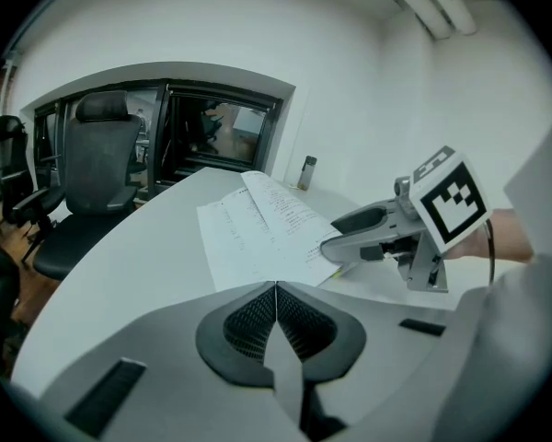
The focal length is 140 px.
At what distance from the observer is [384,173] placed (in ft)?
2.359

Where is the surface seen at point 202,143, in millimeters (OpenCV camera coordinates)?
(-822, -872, 1326)

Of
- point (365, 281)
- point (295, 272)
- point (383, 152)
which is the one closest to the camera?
point (295, 272)

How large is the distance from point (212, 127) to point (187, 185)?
1331 mm

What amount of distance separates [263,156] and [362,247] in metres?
1.071

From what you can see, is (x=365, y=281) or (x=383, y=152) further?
(x=383, y=152)

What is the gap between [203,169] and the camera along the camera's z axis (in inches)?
25.46

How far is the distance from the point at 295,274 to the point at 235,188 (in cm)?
40.3

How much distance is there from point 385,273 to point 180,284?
1.124 feet

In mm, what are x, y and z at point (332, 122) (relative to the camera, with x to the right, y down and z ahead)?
(388, -666, 790)

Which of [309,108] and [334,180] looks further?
[334,180]

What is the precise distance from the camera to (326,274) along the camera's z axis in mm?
168

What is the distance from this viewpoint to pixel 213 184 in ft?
1.523

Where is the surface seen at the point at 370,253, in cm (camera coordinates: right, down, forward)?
(10.1, 3.6, 13.2)

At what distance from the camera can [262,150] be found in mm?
1020

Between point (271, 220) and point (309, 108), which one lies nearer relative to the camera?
point (271, 220)

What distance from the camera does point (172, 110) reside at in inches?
30.32

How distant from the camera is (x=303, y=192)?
0.717 m

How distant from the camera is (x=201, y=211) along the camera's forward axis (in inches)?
10.75

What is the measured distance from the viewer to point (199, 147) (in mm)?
1340

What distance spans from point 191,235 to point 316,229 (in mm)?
194

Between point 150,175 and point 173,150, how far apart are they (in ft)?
1.052

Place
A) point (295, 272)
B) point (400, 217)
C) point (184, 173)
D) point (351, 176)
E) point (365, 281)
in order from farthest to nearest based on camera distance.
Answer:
1. point (184, 173)
2. point (351, 176)
3. point (365, 281)
4. point (295, 272)
5. point (400, 217)
